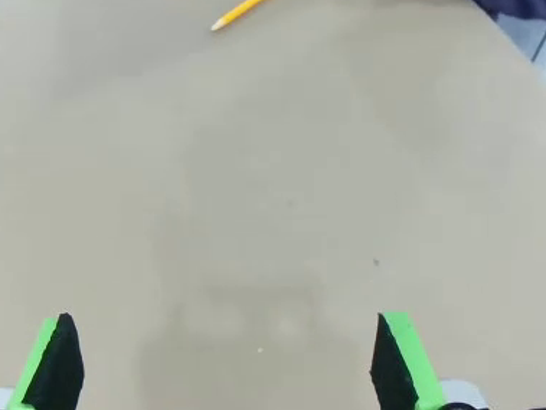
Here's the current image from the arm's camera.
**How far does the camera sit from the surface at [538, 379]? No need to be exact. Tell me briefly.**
39 centimetres or so.

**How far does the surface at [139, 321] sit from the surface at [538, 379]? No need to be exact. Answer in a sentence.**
I'd say 33 centimetres.

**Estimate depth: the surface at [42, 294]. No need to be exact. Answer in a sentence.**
It's roughly 39 centimetres from the lens.

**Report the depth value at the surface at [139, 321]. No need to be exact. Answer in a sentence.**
The surface at [139, 321] sits about 39 centimetres away.

